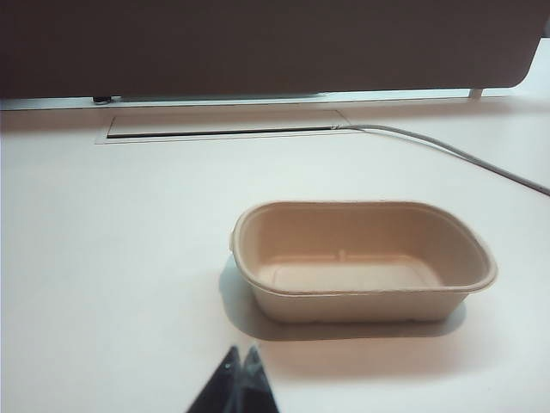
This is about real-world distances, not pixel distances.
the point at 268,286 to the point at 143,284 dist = 119mm.
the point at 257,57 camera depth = 640mm.
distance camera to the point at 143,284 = 313mm.
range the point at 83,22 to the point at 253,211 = 457mm.
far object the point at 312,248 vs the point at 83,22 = The point at 83,22.
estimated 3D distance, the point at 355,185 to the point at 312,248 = 154mm.
